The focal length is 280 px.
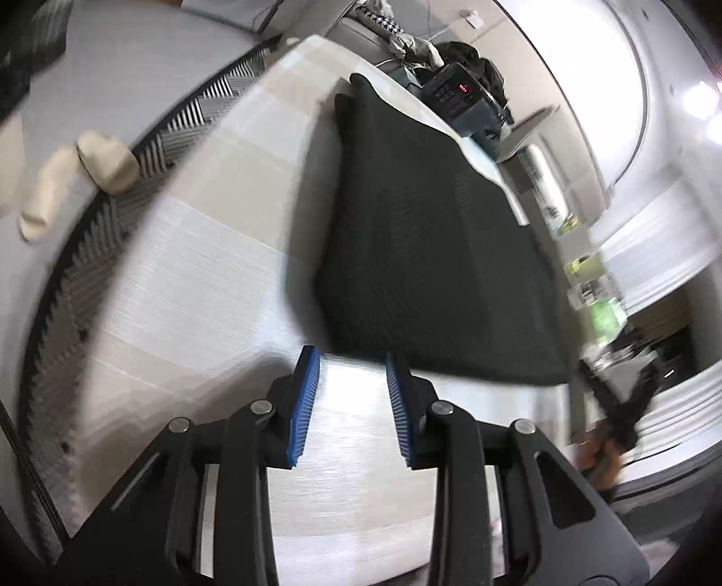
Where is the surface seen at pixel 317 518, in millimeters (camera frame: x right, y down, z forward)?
(-19, 125, 108)

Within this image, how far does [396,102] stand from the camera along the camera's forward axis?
42.6 centimetres

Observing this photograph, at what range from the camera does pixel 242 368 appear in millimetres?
127

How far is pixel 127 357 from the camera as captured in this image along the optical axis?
93 millimetres

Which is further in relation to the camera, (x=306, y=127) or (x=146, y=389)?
(x=306, y=127)

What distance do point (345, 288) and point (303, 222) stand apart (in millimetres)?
64

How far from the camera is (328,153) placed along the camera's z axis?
0.236 m

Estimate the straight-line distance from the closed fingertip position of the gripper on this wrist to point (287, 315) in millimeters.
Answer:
48

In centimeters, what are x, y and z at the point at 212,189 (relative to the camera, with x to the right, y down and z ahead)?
(-8.9, -5.9, 15.0)

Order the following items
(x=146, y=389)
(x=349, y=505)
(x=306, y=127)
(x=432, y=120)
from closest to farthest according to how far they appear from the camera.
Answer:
(x=146, y=389) < (x=349, y=505) < (x=306, y=127) < (x=432, y=120)

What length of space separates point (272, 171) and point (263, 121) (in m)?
0.061

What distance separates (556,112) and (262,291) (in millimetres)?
3385

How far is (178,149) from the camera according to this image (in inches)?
26.60

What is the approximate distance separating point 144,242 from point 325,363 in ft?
0.401

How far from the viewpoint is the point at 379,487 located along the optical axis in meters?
0.139

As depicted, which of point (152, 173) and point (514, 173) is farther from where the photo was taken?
point (514, 173)

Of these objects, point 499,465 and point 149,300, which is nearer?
point 499,465

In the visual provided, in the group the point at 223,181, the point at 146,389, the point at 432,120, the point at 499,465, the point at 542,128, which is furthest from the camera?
the point at 542,128

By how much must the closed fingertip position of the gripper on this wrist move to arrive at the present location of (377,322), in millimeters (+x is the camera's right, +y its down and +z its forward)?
(13, -13, 25)

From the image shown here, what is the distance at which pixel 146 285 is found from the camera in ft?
0.361

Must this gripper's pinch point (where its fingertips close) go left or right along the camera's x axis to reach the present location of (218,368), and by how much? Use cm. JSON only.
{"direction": "left", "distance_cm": 6.6}

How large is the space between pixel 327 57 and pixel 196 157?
362mm

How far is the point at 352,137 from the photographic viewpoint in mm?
232

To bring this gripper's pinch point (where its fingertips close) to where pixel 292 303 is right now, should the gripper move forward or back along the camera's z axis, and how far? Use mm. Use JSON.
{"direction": "forward", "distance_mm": 29}

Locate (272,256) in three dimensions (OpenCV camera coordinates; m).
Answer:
(-0.049, -0.017, 0.162)

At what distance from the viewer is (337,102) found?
0.899 feet

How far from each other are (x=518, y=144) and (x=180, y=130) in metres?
2.943
